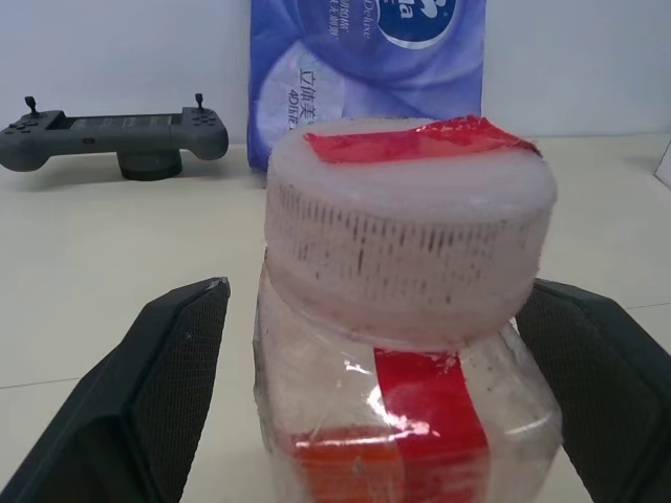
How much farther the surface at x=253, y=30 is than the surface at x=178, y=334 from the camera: 31.8 centimetres.
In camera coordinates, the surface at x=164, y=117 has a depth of 43.7 centimetres.
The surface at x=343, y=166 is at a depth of 6.5 centimetres.
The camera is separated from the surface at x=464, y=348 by 7.0 centimetres.
